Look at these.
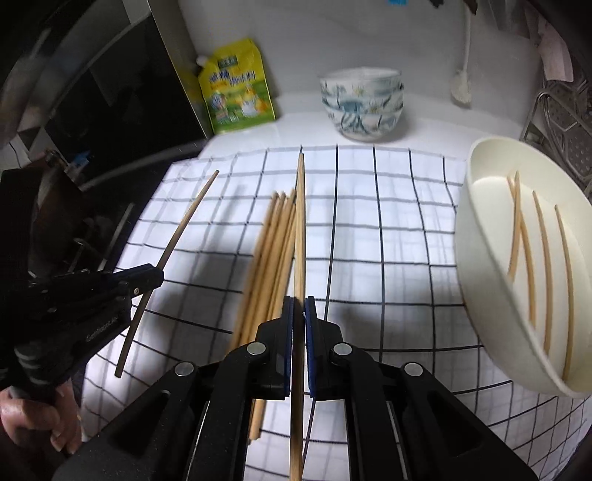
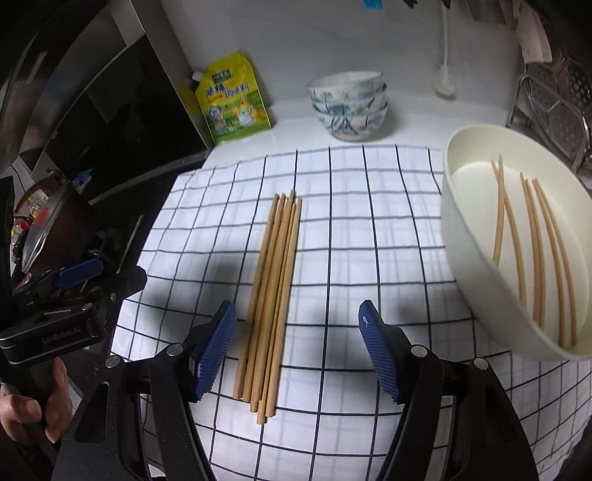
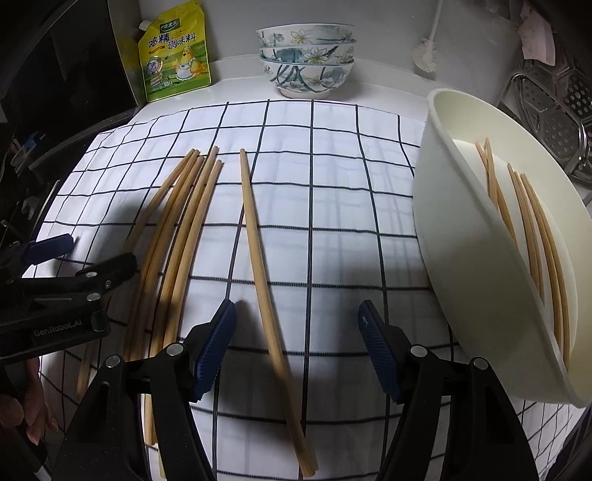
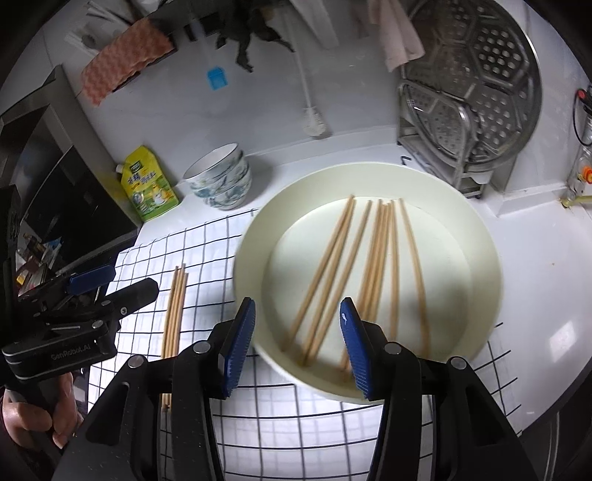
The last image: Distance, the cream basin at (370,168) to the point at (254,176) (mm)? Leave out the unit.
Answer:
278
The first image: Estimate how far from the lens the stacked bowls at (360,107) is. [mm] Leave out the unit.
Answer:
232
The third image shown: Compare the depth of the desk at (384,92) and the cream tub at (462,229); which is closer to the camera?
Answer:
cream tub
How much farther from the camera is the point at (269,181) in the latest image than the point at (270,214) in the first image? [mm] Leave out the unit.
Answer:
210
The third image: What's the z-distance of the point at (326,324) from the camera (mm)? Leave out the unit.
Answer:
121
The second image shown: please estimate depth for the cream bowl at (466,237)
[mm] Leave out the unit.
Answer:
130
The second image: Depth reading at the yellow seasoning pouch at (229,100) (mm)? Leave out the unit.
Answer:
354
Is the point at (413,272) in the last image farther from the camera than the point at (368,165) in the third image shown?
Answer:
Yes
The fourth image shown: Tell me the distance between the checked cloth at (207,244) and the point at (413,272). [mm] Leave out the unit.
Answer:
324
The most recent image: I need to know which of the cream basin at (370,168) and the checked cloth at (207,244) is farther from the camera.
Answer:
checked cloth
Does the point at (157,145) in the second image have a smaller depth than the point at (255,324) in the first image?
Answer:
No
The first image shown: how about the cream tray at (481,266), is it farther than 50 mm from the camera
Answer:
Yes
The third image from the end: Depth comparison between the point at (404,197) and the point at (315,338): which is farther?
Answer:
point at (404,197)
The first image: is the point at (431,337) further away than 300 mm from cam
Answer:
No
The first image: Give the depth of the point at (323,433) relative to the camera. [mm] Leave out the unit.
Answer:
130
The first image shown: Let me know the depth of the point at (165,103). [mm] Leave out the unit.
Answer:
292
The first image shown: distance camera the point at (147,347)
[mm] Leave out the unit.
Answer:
186
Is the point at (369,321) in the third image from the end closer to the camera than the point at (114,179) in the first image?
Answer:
Yes
